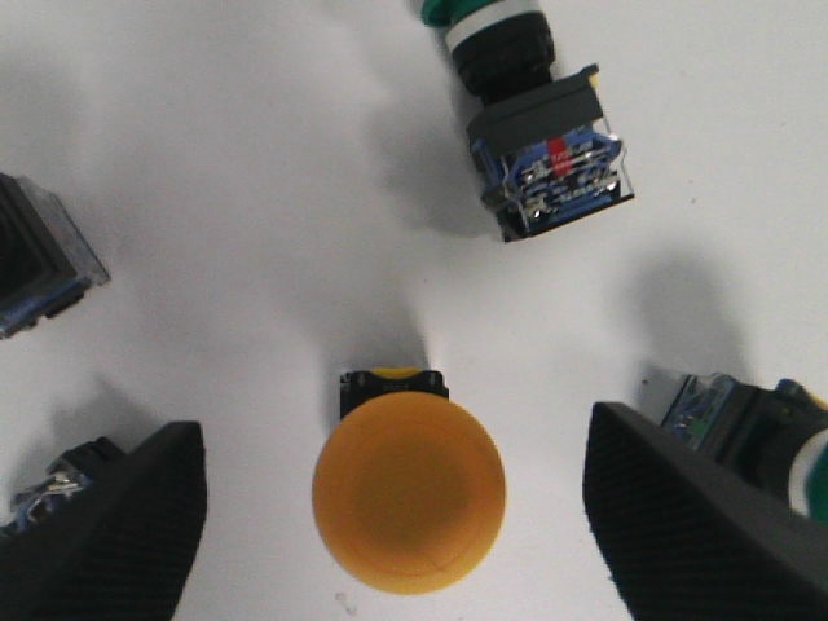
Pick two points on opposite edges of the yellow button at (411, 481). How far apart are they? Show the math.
Actual size ≈ 4.0 cm
Opposite edges: (312, 481), (505, 481)
Size in pixels = 505 - 312 = 193 px
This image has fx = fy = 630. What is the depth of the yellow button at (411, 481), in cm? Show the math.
Depth = focal length * actual size / size in pixels = 630 * 4.0 / 193 = 13.1 cm
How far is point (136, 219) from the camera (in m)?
0.203
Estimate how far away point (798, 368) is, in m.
0.217
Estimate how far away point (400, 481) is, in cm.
12.8
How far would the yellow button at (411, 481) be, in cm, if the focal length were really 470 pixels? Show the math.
Depth = focal length * actual size / size in pixels = 470 * 4.0 / 193 = 9.7 cm
